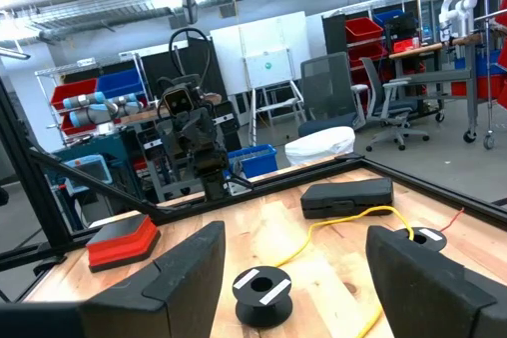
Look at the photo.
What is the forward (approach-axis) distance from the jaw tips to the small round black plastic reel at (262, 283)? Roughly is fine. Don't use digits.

Two hundred seventeen millimetres.

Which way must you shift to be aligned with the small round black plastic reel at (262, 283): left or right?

Left.

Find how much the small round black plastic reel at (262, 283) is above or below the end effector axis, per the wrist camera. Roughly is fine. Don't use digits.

Down by one hundred eighty-nine millimetres.

